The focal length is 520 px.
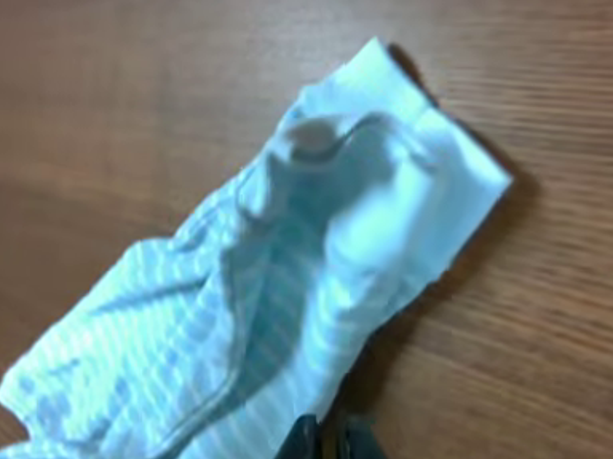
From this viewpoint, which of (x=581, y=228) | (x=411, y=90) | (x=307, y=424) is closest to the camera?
(x=307, y=424)

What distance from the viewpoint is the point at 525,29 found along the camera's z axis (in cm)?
14.4

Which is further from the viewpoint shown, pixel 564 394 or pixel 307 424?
pixel 564 394

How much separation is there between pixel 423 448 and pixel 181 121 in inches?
6.53

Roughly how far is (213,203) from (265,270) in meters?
0.044

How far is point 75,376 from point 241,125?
167 millimetres

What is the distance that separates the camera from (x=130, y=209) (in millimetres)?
257

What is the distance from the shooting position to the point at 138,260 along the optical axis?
0.231 m

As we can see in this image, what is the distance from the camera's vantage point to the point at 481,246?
0.152m

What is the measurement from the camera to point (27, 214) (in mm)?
319

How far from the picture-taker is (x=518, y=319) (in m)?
0.146

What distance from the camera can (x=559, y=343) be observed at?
0.456 ft

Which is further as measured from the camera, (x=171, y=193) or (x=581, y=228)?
(x=171, y=193)

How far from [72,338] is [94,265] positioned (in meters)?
0.040

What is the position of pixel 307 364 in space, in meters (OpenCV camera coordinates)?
(0.001, 0.046, 0.175)

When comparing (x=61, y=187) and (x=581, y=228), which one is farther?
(x=61, y=187)

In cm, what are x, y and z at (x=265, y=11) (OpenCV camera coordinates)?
(-1.5, -8.3, 20.3)

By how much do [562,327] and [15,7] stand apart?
345 millimetres

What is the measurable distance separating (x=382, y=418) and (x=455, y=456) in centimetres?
2.7

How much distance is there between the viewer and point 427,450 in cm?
16.3

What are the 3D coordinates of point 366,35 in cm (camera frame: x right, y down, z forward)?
(2.0, -6.5, 17.5)

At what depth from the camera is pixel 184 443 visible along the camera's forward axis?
203 mm

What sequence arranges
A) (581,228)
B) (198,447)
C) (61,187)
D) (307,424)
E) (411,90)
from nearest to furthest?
(307,424)
(581,228)
(411,90)
(198,447)
(61,187)
